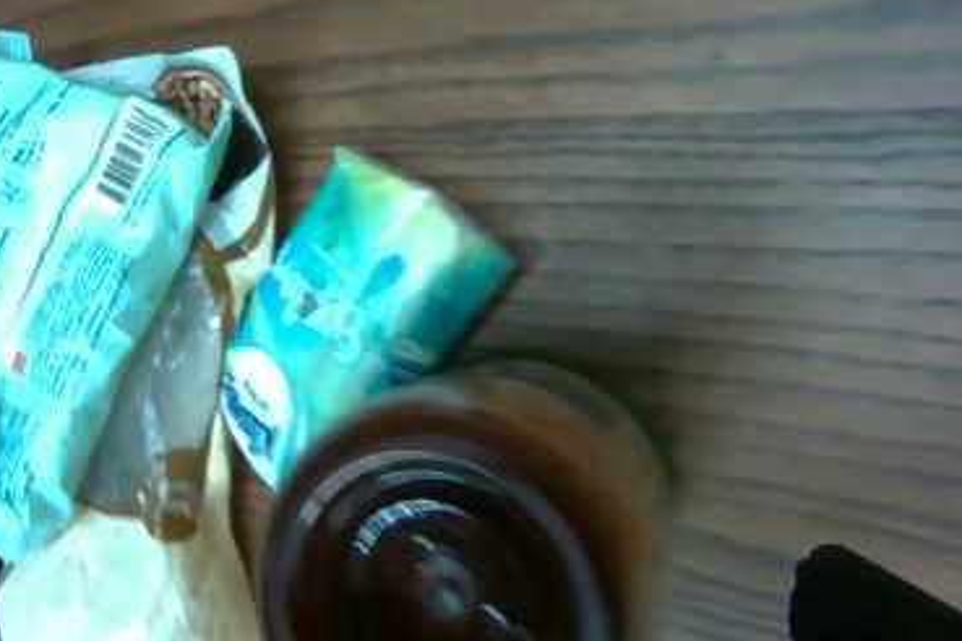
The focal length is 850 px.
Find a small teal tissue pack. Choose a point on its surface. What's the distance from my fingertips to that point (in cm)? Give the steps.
Where the fingertips would meet: pixel (413, 586), depth ≈ 9.5 cm
Small teal tissue pack: pixel (358, 306), depth ≈ 18.5 cm
Ahead = object depth - fingertip depth = 18.5 - 9.5 = 9.0 cm
Right of the fingertips ≈ -1.2 cm
Down from the fingertips ≈ -2.8 cm
Total distance = √(ahead² + right² + down²) = √(9.0² + (-1.2)² + (-2.8)²) = 9.5 cm
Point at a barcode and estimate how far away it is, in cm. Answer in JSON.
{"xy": [134, 155], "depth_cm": 20.5}
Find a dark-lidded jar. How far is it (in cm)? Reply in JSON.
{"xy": [436, 566], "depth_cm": 13.0}
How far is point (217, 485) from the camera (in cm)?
22.1
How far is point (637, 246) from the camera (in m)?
0.202
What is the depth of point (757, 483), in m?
0.193
